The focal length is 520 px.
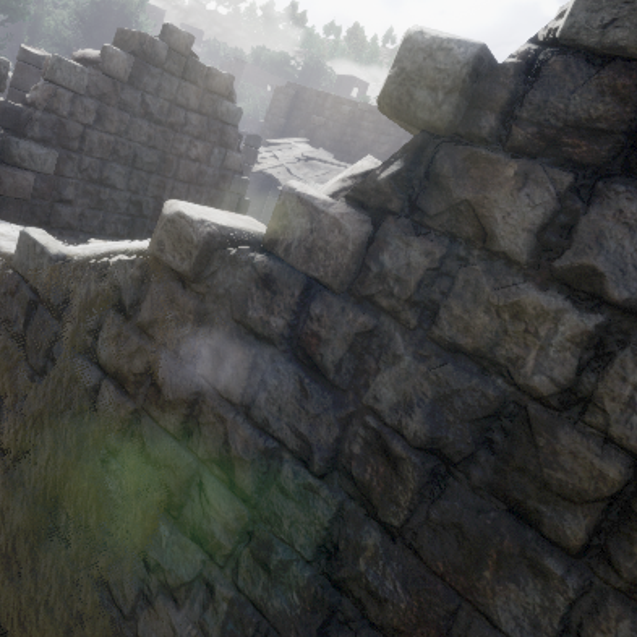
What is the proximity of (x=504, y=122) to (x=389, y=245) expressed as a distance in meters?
0.65

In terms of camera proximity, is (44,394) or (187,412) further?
(44,394)

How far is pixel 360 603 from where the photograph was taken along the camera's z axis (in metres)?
2.47

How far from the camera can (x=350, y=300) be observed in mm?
2437

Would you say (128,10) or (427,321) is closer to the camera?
(427,321)

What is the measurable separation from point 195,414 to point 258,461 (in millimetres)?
480

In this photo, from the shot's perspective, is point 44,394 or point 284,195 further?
point 44,394

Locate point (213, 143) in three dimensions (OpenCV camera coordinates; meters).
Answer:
(-2.01, -3.33, 9.40)

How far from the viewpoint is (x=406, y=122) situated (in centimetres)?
224

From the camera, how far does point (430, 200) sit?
2224mm

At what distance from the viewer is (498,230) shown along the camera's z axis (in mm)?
2095

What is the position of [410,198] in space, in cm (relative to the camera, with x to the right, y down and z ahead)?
(38, -52, 227)

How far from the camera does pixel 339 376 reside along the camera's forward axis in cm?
248

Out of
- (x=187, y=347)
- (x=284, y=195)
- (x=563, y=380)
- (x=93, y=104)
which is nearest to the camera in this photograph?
(x=563, y=380)

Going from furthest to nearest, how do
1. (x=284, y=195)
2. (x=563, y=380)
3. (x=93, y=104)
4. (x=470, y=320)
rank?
(x=93, y=104), (x=284, y=195), (x=470, y=320), (x=563, y=380)

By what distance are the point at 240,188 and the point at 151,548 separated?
8533mm

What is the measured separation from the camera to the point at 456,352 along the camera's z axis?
7.22 ft

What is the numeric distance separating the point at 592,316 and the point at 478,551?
3.25ft

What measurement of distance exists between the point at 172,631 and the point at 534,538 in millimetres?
2154

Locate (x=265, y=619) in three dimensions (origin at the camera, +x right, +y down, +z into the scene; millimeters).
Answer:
(-292, 1514, 2748)

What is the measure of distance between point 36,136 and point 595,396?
7264mm

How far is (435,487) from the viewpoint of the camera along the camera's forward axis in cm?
227

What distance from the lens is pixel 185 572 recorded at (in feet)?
9.88
